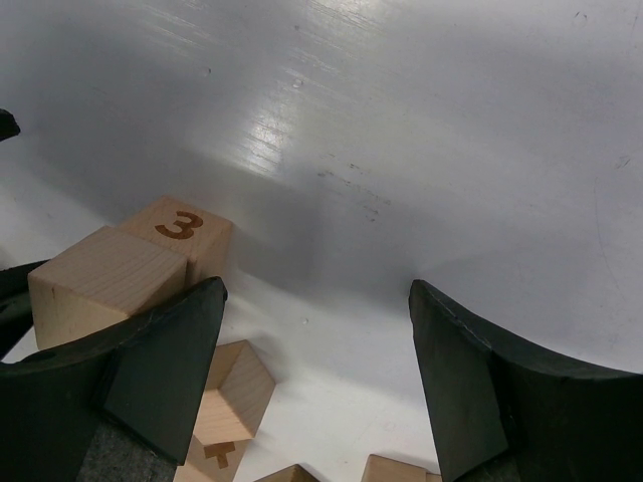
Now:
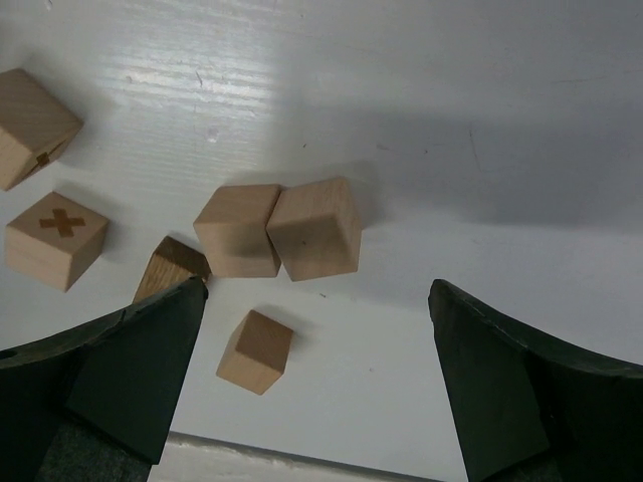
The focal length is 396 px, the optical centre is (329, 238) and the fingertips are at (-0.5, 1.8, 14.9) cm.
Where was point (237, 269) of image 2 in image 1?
out of view
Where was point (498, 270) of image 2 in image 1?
out of view
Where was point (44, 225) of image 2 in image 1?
[207, 455]
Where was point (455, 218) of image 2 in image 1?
out of view
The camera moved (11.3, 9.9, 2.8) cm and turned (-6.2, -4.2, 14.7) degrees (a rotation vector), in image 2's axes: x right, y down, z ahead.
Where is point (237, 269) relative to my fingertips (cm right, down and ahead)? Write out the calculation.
In image 1: out of view, so can't triangulate
Estimated depth: about 16.8 cm
Right of the camera = (x - centre x) * depth / focal length = (237 - 329) * 16.8 / 396 = -3.9 cm
Down from the camera = (y - centre y) * depth / focal length = (269 - 238) * 16.8 / 396 = 1.3 cm
From the fingertips = (right, down, depth) - fingertips = (-3.9, 1.3, 16.8) - (-0.5, 1.8, 14.9) = (-3.4, -0.5, 1.9) cm
Would closing now pinch that exact spot? no
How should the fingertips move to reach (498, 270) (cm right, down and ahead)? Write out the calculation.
In image 1: out of view, so can't triangulate
Estimated depth: about 18.8 cm
Right of the camera = (x - centre x) * depth / focal length = (498 - 329) * 18.8 / 396 = 8.0 cm
Down from the camera = (y - centre y) * depth / focal length = (270 - 238) * 18.8 / 396 = 1.5 cm
From the fingertips = (right, down, depth) - fingertips = (8.0, 1.5, 18.8) - (-0.5, 1.8, 14.9) = (8.5, -0.3, 3.9) cm
Would closing now pinch that exact spot? no
